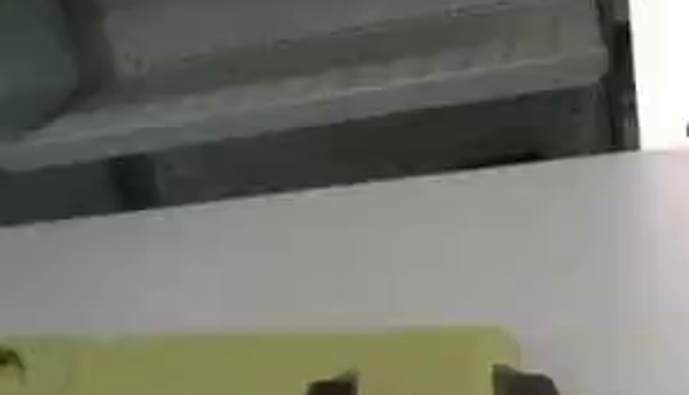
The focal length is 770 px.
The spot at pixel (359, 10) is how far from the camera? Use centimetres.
From where the picture was taken, the spot at pixel (359, 10) is about 132.8 cm away.

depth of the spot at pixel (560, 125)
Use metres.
In camera coordinates, the spot at pixel (560, 125) has a depth of 1.283 m.

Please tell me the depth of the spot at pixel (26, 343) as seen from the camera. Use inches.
The spot at pixel (26, 343) lies at roughly 16.7 in from the camera.

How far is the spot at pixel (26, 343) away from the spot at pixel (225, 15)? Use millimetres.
Straight-line distance, the spot at pixel (26, 343) to the spot at pixel (225, 15): 1050 mm.

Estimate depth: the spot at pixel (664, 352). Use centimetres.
The estimated depth of the spot at pixel (664, 352) from the camera is 28.5 cm.

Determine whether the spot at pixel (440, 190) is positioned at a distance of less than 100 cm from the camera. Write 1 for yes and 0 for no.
1

